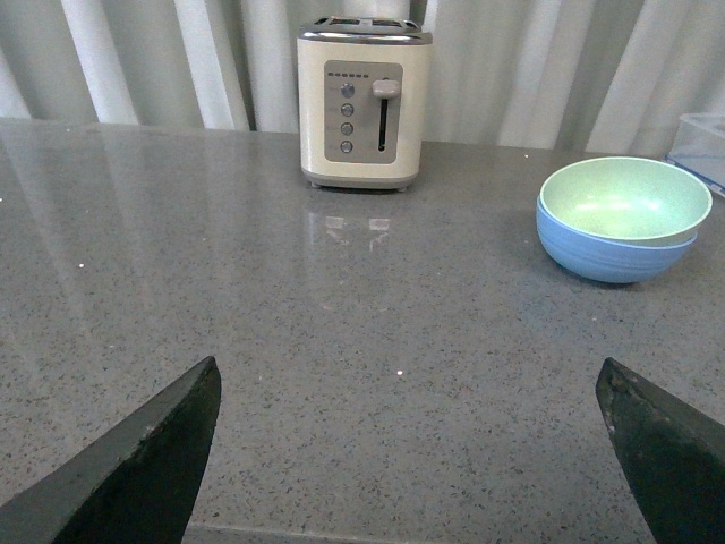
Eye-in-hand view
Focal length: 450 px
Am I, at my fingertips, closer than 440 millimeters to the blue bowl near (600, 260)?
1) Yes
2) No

1

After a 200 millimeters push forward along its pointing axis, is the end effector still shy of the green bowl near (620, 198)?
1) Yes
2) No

1

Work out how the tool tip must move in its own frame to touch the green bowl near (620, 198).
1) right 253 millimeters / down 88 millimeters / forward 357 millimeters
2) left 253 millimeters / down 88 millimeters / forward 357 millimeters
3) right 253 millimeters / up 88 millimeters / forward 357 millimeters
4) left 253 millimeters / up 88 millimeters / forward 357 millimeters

1

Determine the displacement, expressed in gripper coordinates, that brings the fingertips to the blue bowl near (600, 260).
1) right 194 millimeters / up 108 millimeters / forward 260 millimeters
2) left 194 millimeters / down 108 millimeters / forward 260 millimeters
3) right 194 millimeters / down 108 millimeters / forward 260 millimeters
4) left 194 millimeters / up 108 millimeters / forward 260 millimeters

3

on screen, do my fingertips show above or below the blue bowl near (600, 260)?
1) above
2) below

2

